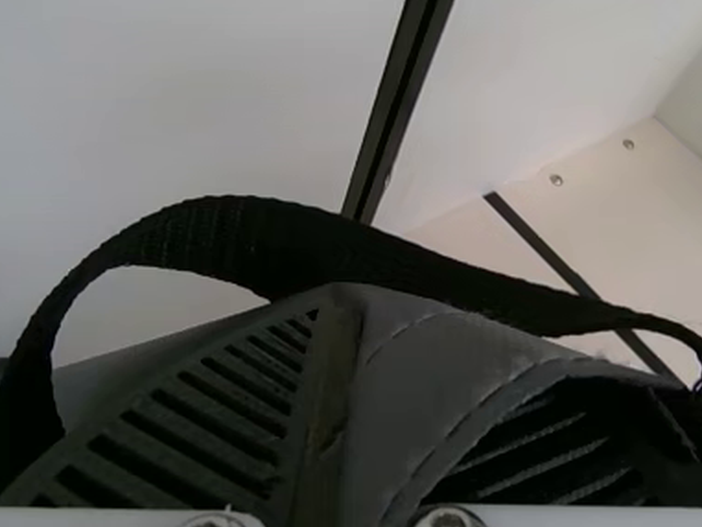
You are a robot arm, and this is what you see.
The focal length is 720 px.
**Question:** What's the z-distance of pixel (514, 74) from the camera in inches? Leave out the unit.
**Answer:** 21.5

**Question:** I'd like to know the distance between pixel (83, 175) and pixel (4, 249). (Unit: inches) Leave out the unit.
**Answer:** 2.0

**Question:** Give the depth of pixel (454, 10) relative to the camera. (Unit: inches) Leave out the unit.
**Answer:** 17.1

